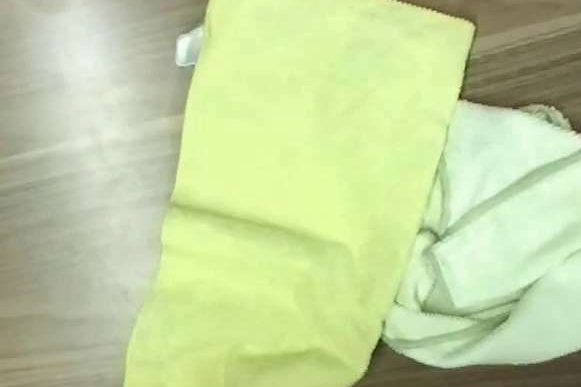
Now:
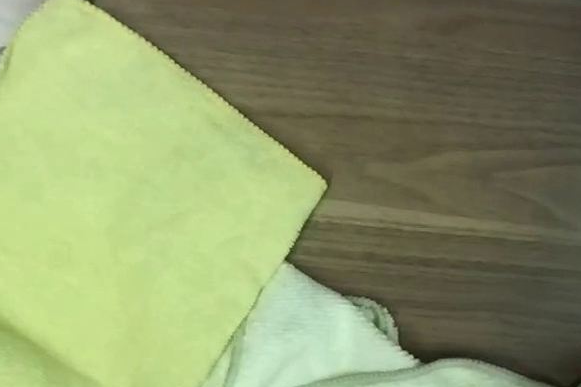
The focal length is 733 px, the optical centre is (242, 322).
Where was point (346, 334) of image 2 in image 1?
[526, 137]
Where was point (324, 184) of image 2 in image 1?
[472, 26]
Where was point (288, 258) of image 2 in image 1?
[461, 96]
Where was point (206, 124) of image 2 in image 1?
[365, 16]
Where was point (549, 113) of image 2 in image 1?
out of view
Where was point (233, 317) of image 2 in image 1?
[432, 156]
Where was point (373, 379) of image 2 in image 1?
[560, 165]
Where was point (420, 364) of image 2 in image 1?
out of view
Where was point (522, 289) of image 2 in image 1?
out of view
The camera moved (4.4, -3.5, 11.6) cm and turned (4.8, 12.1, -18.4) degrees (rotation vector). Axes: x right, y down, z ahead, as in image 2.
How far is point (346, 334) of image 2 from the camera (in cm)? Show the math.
In image 1: (526, 137)
Lens distortion: small
With the camera's turn undone = (526, 137) rotated by (-4.8, -12.1, 18.4) degrees = (389, 277)
Disparity in y = 277 − 334 = -57 px
Pixels from centre = 277 − 322 = -45 px
Depth = (focal length × move down − pixels from centre × move ahead) ÷ disparity = (733 × (-3.5) − (-45) × 11.6) ÷ (-57) = (-2565.5 − (-522)) ÷ (-57) = -2043.5 ÷ (-57) = 35.9 cm
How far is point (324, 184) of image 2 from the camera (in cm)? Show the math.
In image 1: (472, 26)
Lens distortion: small
With the camera's turn undone = (472, 26) rotated by (-4.8, -12.1, 18.4) degrees = (374, 164)
Disparity in x = 374 − 324 = 50 px
Pixels from centre = 374 − 242 = 132 px
Depth = (focal length × move right − pixels from centre × move ahead) ÷ disparity = (733 × 4.4 − 132 × 11.6) ÷ 50 = (3225.2 − 1531.2) ÷ 50 = 1694 ÷ 50 = 33.9 cm
